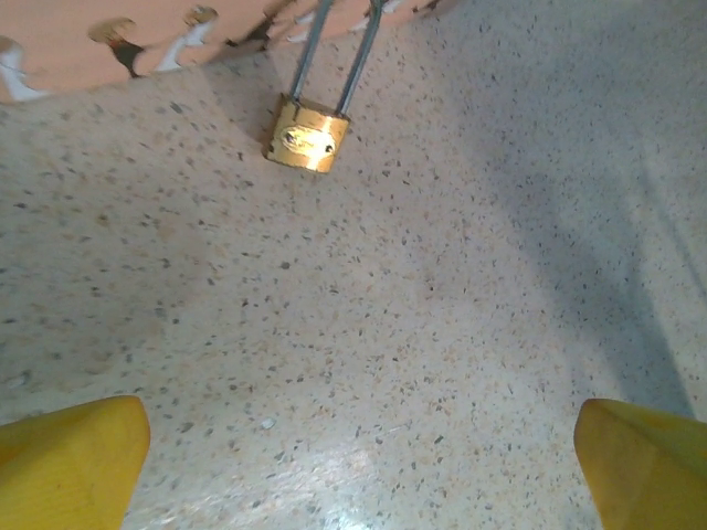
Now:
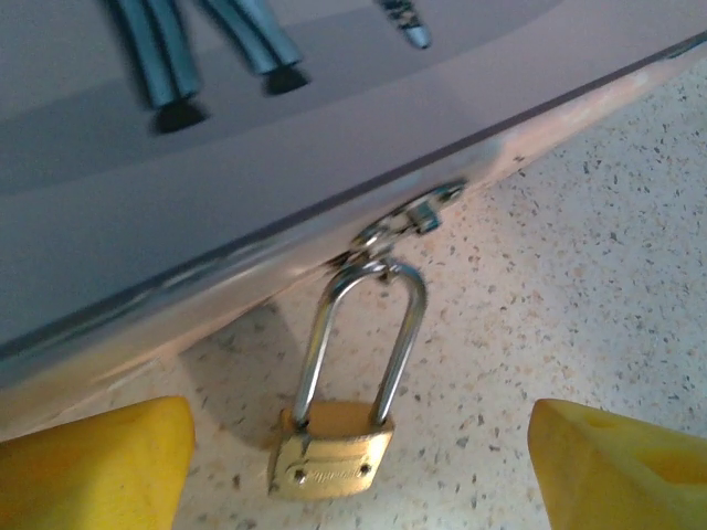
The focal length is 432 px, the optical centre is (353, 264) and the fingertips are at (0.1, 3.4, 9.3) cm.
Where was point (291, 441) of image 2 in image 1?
[288, 105]
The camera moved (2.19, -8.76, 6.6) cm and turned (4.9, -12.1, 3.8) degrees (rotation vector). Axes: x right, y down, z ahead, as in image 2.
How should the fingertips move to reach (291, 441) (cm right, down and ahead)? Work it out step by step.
Match in image 1: (288, 105)
Lens distortion: small
With the camera's turn undone = (288, 105) rotated by (-4.9, 12.1, -3.8) degrees = (371, 149)
Disparity in y = 149 - 441 = -292 px
Pixels from centre = 149 - 264 = -115 px
Depth = (focal length * move down - pixels from centre * move ahead) / disparity = (432 * (-8.76) - (-115) * 6.6) / (-292) = (-3784.32 - (-759)) / (-292) = -3025.32 / (-292) = 10.4 cm
Right of the camera = (x - centre x) * depth / focal length = (291 - 353) * 10.4 / 432 = -1.5 cm
Down from the camera = (y - centre y) * depth / focal length = (441 - 264) * 10.4 / 432 = 4.3 cm
From the fingertips = (right, down, depth) - fingertips = (-1.5, 4.3, 10.4) - (0.1, 3.4, 9.3) = (-1.6, 0.9, 1.1) cm
Between the fingers? maybe
